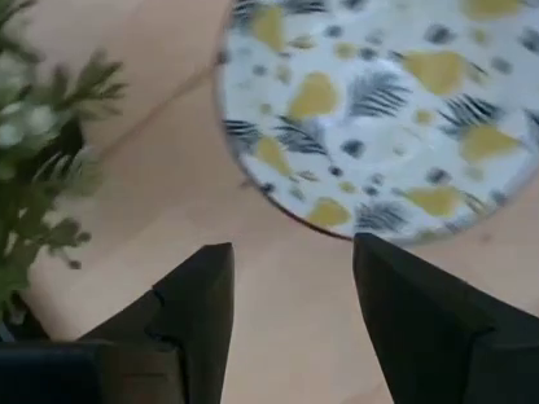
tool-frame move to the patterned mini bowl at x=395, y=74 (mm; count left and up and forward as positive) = (-56, 33, 100)
